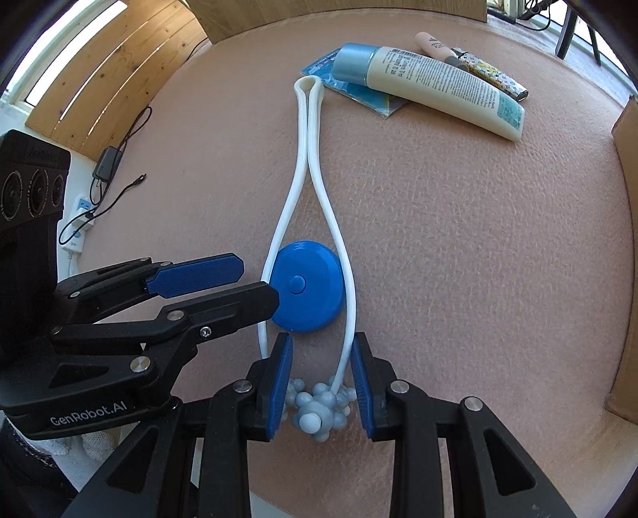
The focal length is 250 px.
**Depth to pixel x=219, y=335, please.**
8.9 cm

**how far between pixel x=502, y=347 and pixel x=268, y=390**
11.4 cm

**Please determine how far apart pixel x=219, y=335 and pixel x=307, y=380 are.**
6.3 cm

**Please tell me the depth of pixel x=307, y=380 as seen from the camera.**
13.0 cm

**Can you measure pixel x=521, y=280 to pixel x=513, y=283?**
0.6 cm

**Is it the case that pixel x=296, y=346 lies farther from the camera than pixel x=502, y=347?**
Yes

